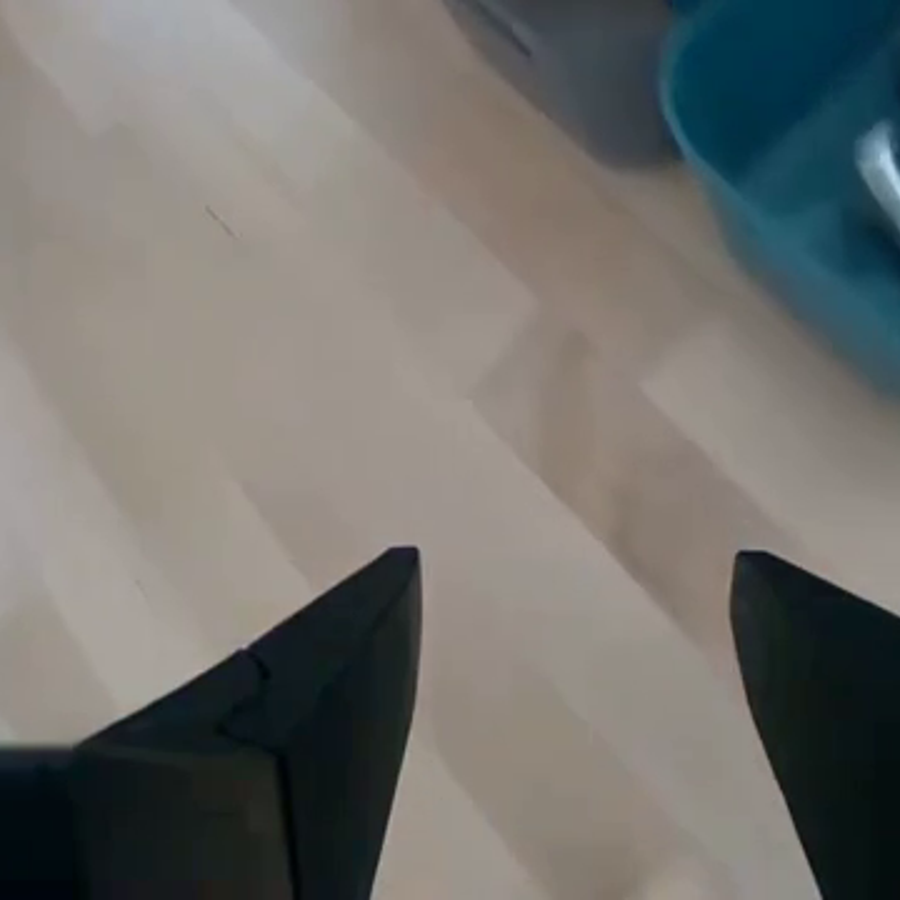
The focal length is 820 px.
Query: Suppose the image is cut down the middle and the two halves trade places. Would the part of the teal bin at [781, 66] then sit in the left-hand half?
Options: yes | no
Result: yes
Query: To get the teal bin at [781, 66] more centred, should the arm rotate the camera a bit left?
Options: yes | no
Result: no
